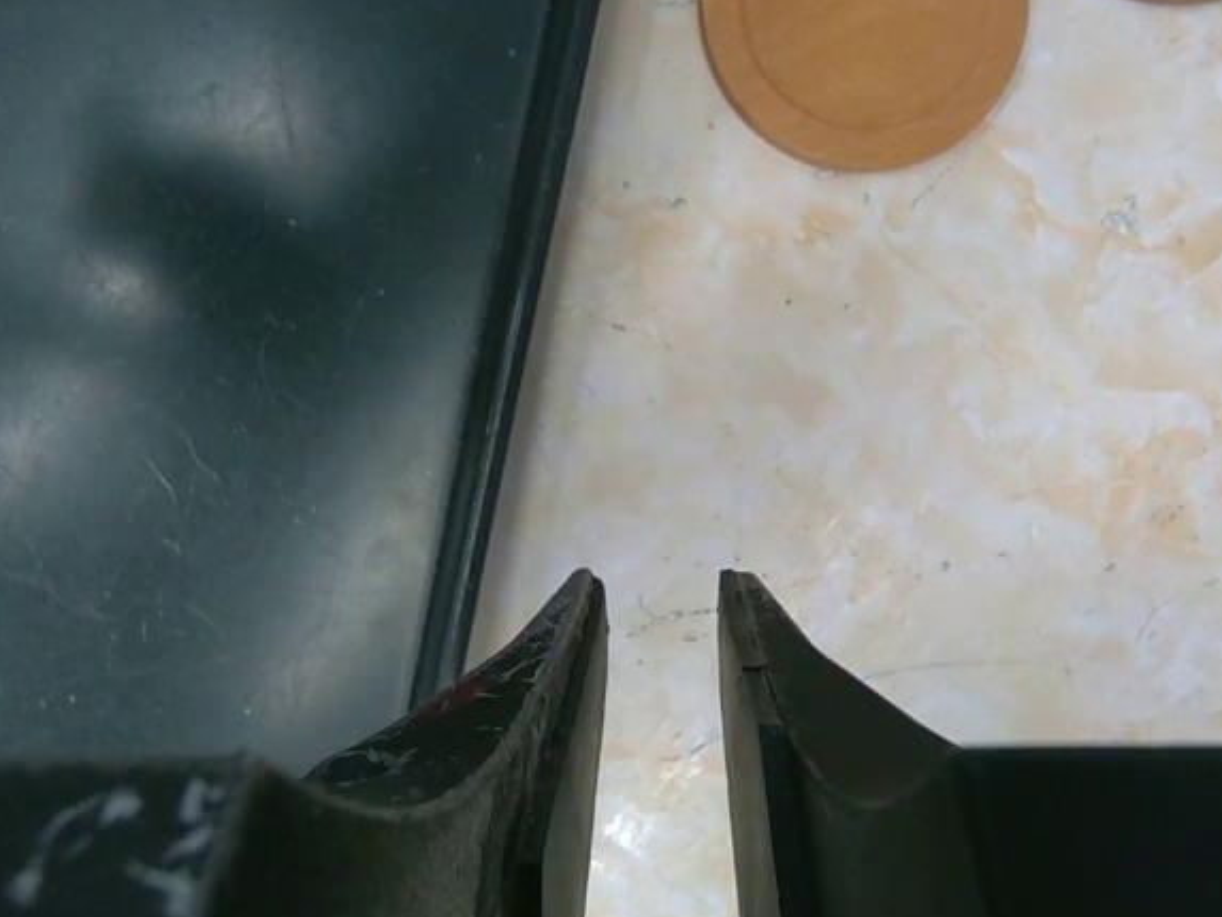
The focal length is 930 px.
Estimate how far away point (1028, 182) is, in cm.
26.2
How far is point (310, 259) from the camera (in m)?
0.251
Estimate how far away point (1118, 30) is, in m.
0.259
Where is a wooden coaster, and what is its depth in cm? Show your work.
Pixel: (862, 33)
Edges: (709, 56), (1018, 56)
Apparent span = 1018 − 709 = 309 px
True span ≈ 8.5 cm
Depth = focal length × true span ÷ apparent span = 930 × 8.5 ÷ 309 = 25.6 cm
